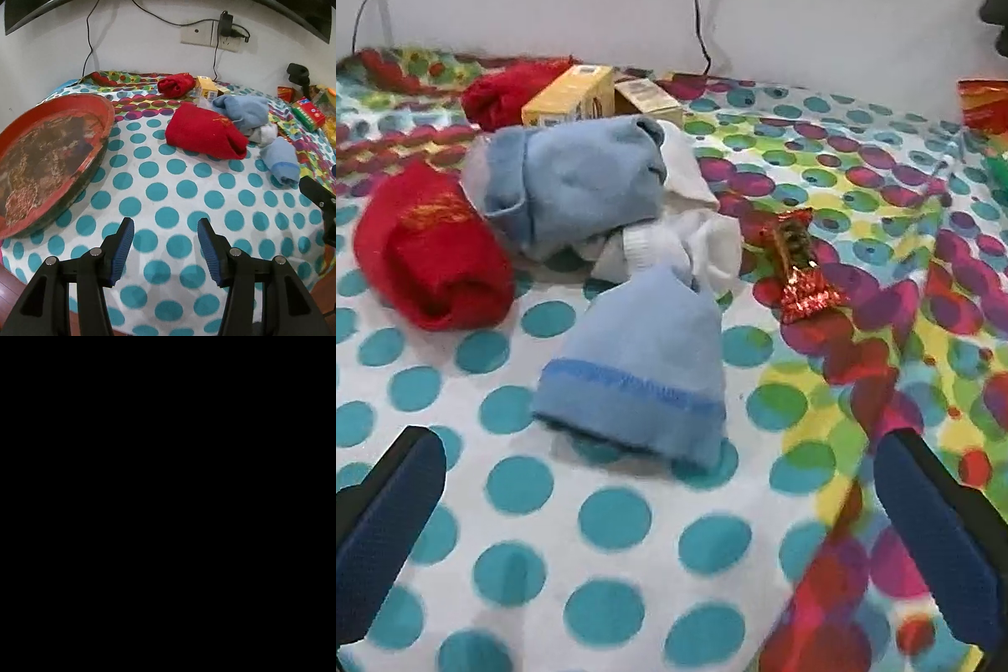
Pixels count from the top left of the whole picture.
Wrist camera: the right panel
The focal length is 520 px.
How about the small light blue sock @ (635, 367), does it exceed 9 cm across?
no
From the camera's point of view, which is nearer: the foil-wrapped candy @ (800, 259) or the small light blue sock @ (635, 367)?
the small light blue sock
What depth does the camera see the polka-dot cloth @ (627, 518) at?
approx. 16.0 cm
